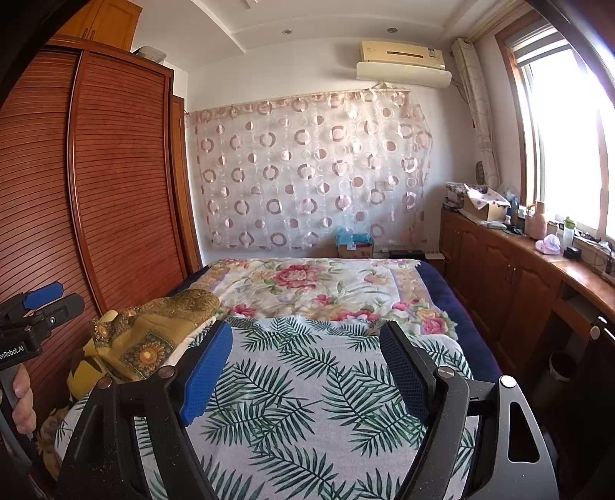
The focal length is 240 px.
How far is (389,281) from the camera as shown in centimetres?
119.8

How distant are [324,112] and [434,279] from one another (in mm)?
1567

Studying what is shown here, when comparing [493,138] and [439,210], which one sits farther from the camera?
[439,210]

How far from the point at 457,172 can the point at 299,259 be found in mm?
1649

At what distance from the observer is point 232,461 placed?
0.675ft

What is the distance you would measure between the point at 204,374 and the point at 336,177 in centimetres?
202.2

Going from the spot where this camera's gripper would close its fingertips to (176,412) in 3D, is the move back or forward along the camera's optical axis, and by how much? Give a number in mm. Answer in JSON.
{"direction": "back", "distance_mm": 71}

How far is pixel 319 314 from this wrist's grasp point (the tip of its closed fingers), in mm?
830

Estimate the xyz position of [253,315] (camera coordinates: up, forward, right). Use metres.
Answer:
(-0.217, 0.958, -0.220)

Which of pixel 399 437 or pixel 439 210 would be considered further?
pixel 439 210

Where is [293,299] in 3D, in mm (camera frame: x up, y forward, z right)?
(-166, 1096, -61)

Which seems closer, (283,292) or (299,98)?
(283,292)

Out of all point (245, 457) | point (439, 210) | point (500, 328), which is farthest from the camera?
point (439, 210)

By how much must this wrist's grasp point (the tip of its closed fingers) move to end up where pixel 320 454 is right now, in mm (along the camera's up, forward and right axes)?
(-191, 88, 16)

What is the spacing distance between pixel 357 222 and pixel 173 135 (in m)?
1.60

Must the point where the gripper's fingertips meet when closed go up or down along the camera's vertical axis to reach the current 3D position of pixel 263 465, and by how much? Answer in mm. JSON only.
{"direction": "down", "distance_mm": 204}

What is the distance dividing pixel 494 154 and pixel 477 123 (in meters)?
0.30

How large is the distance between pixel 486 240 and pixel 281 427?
1585 millimetres

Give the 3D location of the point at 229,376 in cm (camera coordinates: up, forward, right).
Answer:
(-18.7, 34.9, -12.8)

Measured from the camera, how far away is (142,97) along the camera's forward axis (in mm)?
790

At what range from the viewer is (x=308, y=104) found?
1.72m

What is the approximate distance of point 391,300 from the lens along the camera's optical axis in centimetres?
101.4

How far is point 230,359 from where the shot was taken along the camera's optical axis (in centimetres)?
38.7

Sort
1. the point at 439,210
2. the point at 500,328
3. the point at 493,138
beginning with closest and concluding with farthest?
the point at 500,328 < the point at 493,138 < the point at 439,210

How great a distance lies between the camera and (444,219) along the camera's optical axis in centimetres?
184.5

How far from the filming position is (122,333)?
1.145 ft

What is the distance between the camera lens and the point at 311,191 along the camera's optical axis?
6.539ft
